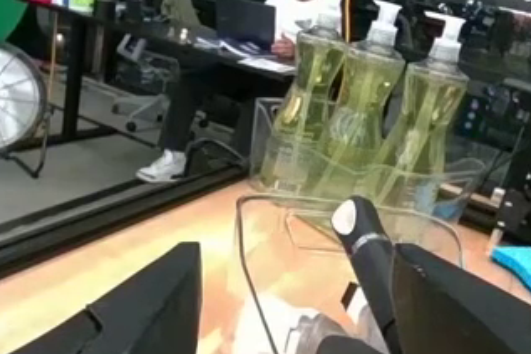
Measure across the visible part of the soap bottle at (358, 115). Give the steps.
Actual size ≈ 22.8 cm
Edge pixels: (333, 198), (393, 4)
Size in the image = sqrt((393 - 333)^2 + (198 - 4)^2) = 203 px
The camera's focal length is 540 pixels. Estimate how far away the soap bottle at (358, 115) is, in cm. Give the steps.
Distance from the camera = focal length * actual size / size in the image = 540 * 22.8 / 203 = 60.7 cm
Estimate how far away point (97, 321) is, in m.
0.072
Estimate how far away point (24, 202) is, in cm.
229.8
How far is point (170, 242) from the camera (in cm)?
51.2
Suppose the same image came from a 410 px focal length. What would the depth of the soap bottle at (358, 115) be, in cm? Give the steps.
Distance from the camera = focal length * actual size / size in the image = 410 * 22.8 / 203 = 46.0 cm
